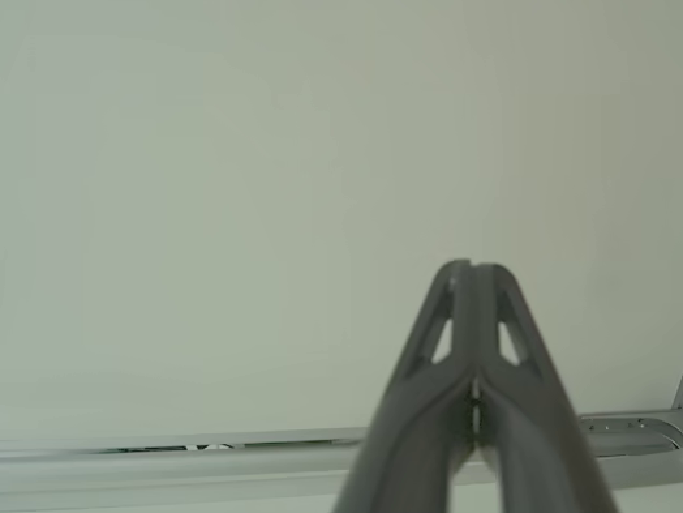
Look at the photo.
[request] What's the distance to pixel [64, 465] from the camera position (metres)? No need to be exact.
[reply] 0.92 metres.
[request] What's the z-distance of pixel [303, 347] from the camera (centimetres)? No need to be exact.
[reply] 85 centimetres.
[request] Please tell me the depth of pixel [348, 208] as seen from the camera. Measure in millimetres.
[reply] 728 millimetres.
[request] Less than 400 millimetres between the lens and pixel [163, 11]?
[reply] No.
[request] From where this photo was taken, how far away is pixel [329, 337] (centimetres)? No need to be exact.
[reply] 84 centimetres.
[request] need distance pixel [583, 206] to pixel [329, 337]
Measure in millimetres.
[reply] 361 millimetres.
